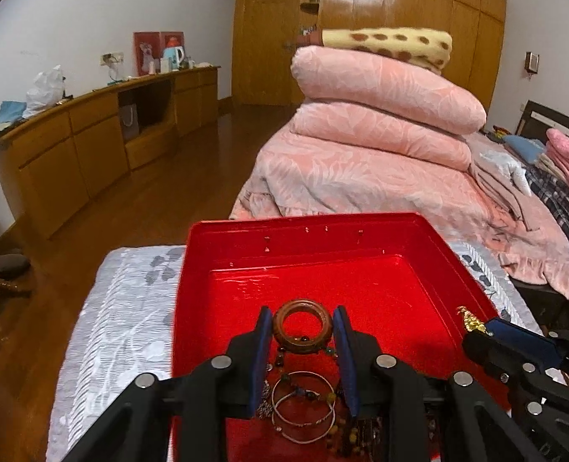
The red tray at (x=202, y=296) has a depth from the camera of 0.225 m.
The point at (x=208, y=199) has a depth from the camera of 1.330 m.
The point at (x=160, y=208) has a depth from the camera of 1.244 m.
The point at (x=460, y=183) has a depth from the camera of 0.666 m.
The point at (x=221, y=91) has a depth from the camera of 3.224 m.
The point at (x=359, y=269) has a depth from the camera of 0.287 m.
As the crow flies, the red tray at (x=202, y=296) to the point at (x=359, y=269) is 0.175 m.
In this image, the depth of the point at (x=383, y=262) is roughly 0.298 m.
